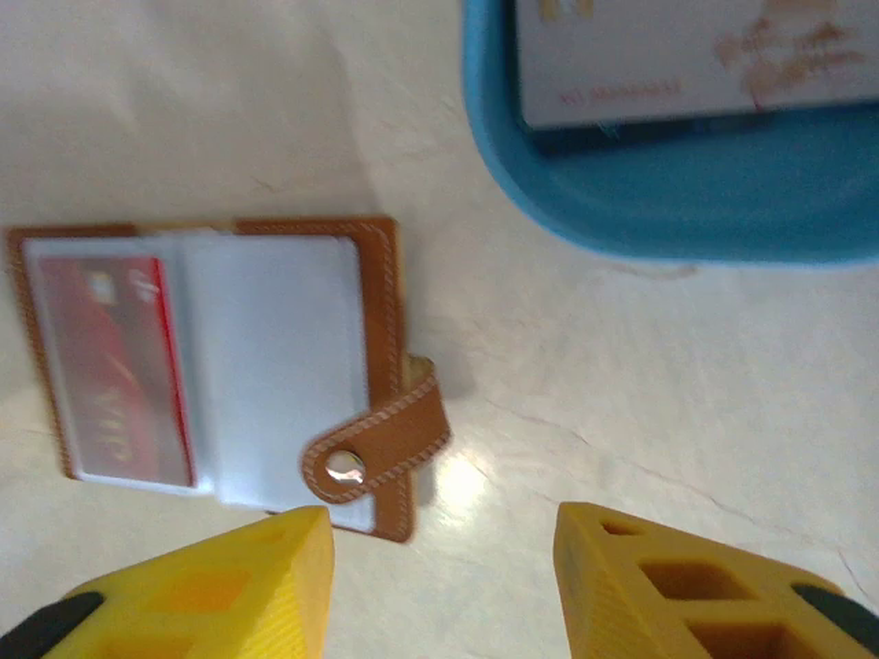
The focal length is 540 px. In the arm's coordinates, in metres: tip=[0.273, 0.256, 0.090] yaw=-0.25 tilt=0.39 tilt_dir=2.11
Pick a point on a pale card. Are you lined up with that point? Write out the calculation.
Pale card: at (686, 54)
Where the gripper would land: (510, 400)
Gap right in the picture ≈ 0.040 m
Gap up in the picture ≈ 0.089 m
Picture right, in the arm's axes = (cos(yaw), sin(yaw)) = (cos(-0.25), sin(-0.25)) = (0.969, -0.247)
Picture up, in the arm's axes = (-sin(yaw), cos(yaw)) = (0.247, 0.969)
Move = gap right · picture right + gap up · picture up = 0.040 · (0.969, -0.247) + 0.089 · (0.247, 0.969) = (0.061, 0.076) m
Target = tip + move = (0.273, 0.256) + (0.061, 0.076) = (0.334, 0.332) m
Length of the move = √(0.061² + 0.076²) = 0.097 m
Lined up (within 0.02 m)? 0.097 ≥ 0.02, so no
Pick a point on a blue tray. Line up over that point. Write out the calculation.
Blue tray: at (661, 207)
Where the gripper would land: (510, 400)
Gap right in the picture ≈ 0.038 m
Gap up in the picture ≈ 0.056 m
Picture right, in the arm's axes = (cos(yaw), sin(yaw)) = (cos(-0.25), sin(-0.25)) = (0.969, -0.247)
Picture up, in the arm's axes = (-sin(yaw), cos(yaw)) = (0.247, 0.969)
Move = gap right · picture right + gap up · picture up = 0.038 · (0.969, -0.247) + 0.056 · (0.247, 0.969) = (0.051, 0.045) m
Target = tip + move = (0.273, 0.256) + (0.051, 0.045) = (0.324, 0.301) m
Length of the move = √(0.051² + 0.045²) = 0.068 m
Lined up before the move (within 0.02 m)? 0.068 ≥ 0.02, so no
